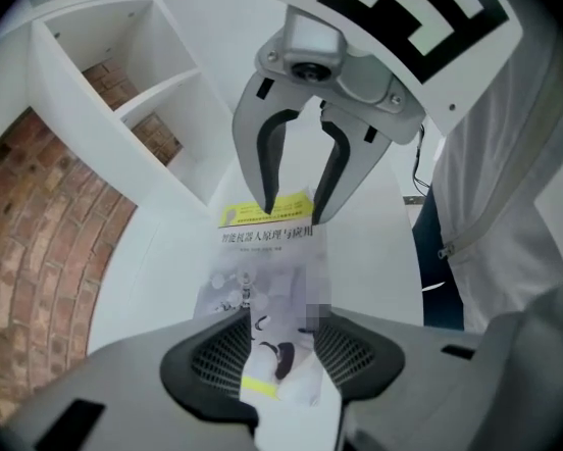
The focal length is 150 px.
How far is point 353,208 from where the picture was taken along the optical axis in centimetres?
21.1

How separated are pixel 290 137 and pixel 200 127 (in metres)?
0.29

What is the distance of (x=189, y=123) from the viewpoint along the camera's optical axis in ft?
1.31

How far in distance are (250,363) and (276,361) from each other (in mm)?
32

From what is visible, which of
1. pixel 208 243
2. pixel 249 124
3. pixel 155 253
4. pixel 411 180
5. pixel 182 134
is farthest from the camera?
pixel 411 180

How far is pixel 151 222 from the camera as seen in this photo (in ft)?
1.20

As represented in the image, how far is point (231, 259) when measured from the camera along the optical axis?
0.710ft

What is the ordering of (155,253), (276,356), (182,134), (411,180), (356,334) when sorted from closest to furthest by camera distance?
(356,334), (276,356), (155,253), (182,134), (411,180)

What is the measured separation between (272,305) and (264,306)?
1.0 centimetres

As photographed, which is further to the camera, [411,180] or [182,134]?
[411,180]

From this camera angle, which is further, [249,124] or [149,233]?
[149,233]

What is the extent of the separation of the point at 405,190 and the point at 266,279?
893mm

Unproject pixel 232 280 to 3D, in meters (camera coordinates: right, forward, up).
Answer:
(-0.068, 0.197, -0.074)

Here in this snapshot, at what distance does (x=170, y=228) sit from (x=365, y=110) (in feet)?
1.44

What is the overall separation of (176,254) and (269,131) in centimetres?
31.0

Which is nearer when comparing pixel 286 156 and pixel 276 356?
pixel 276 356

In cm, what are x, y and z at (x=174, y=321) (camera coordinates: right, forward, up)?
(-18.2, 20.3, -16.1)

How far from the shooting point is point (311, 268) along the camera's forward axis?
17.7cm

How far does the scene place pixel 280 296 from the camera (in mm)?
168

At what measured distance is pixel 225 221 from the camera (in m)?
0.25

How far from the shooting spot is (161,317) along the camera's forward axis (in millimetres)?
214

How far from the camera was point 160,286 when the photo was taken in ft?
0.84

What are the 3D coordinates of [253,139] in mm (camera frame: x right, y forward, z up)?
(-20, 101, 61)
